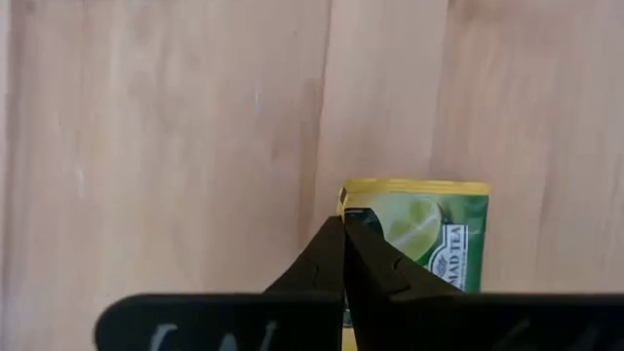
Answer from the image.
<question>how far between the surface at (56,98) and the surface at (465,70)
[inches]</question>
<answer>Around 6.9 in</answer>
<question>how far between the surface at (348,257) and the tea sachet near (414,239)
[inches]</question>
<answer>Around 1.8 in</answer>
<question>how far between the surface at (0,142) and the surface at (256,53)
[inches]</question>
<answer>Around 4.7 in</answer>
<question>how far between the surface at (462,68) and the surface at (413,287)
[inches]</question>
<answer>Around 4.1 in</answer>
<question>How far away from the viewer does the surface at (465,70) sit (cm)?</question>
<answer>Around 13.0 cm</answer>
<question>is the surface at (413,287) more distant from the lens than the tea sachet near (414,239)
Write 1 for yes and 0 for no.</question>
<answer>0</answer>
